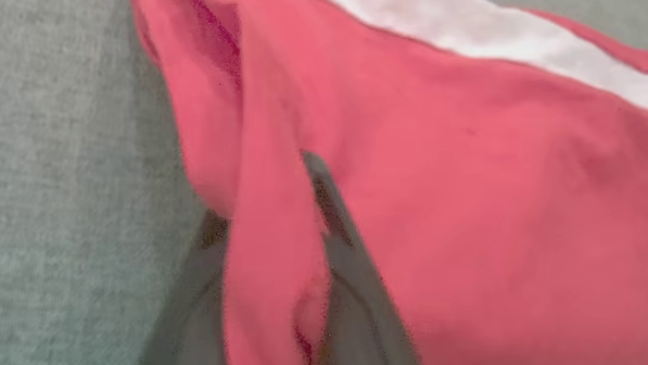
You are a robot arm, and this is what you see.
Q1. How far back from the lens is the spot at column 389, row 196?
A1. 13.1 cm

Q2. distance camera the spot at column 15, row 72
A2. 11.3 cm

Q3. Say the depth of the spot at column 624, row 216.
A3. 17.5 cm

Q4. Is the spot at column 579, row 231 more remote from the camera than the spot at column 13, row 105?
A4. Yes

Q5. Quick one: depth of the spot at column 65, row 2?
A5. 12.5 cm

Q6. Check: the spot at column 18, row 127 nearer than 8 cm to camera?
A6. No

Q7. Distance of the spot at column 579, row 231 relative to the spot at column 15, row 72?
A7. 15.4 cm

